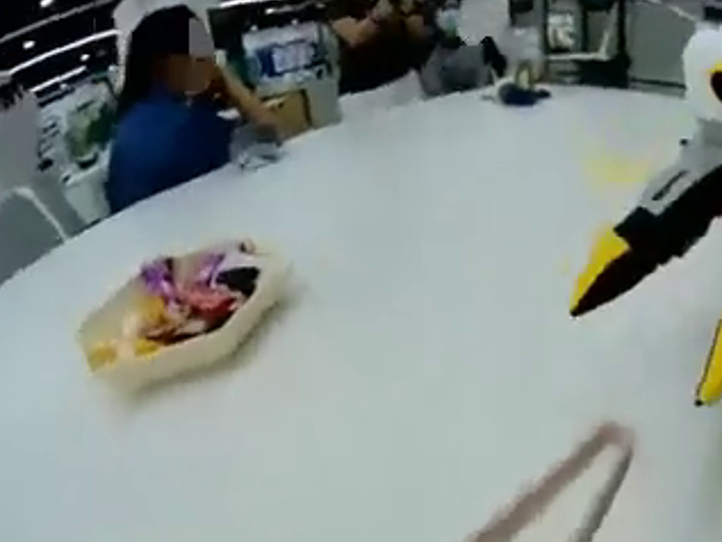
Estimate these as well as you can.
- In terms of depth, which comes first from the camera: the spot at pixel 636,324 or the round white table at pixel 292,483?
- Comparing how far the spot at pixel 636,324 and the round white table at pixel 292,483 are from the camera, the nearer is the round white table at pixel 292,483.
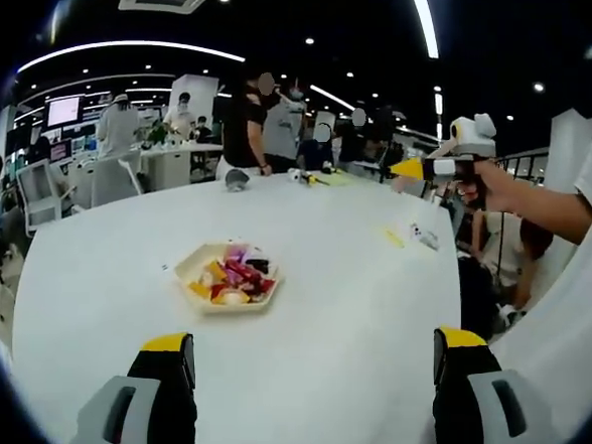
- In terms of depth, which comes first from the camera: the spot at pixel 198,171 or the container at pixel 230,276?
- Comparing how far the spot at pixel 198,171 and the container at pixel 230,276 are from the camera, the nearer is the container at pixel 230,276.
